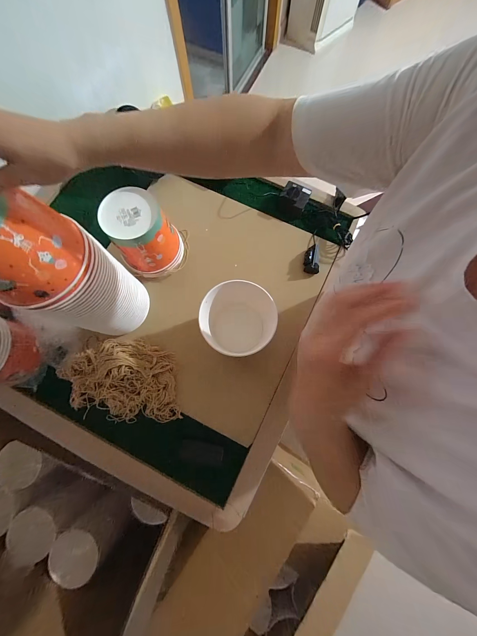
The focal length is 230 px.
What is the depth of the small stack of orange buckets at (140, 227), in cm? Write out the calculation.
Edge pixels: (111, 192), (169, 273)
Actual size: about 24.7 cm
Apparent size = sqrt((169 - 111)^2 + (273 - 192)^2) = 100 px
Distance = focal length * actual size / apparent size = 230 * 24.7 / 100 = 56.8 cm
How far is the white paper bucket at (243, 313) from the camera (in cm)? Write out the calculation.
Edge pixels: (198, 318), (278, 318)
Actual size: about 19.4 cm
Apparent size = 278 - 198 = 80 px
Distance = focal length * actual size / apparent size = 230 * 19.4 / 80 = 55.8 cm
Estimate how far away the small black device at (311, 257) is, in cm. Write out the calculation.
Edge pixels: (313, 243), (315, 274)
Actual size: about 8.6 cm
Apparent size = sqrt((315 - 313)^2 + (274 - 243)^2) = 31 px
Distance = focal length * actual size / apparent size = 230 * 8.6 / 31 = 63.8 cm
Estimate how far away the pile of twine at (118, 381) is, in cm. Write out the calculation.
Edge pixels: (56, 373), (175, 373)
Actual size: about 28.9 cm
Apparent size = 175 - 56 = 119 px
Distance = focal length * actual size / apparent size = 230 * 28.9 / 119 = 55.9 cm
